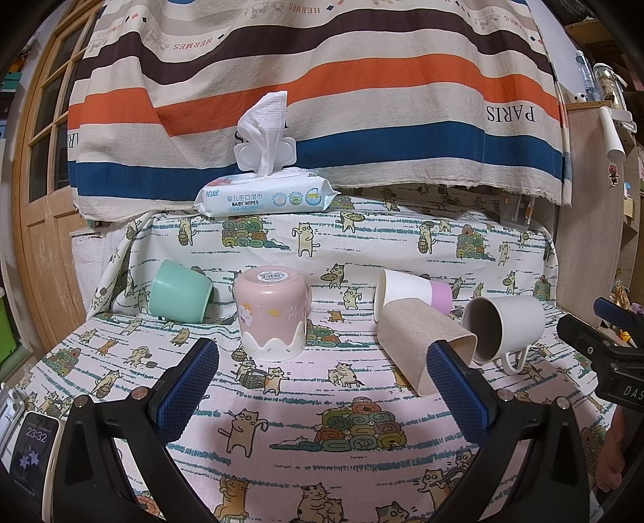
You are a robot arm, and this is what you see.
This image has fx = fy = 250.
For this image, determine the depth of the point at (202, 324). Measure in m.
That's 0.352 m.

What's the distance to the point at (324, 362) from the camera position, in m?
The depth is 0.272 m.

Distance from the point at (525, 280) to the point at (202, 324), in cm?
Close to 66.8 cm.

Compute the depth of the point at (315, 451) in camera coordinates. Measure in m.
About 0.156 m from the camera.

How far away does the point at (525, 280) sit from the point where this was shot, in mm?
It's 430 mm away.

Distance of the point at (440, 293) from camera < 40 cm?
yes

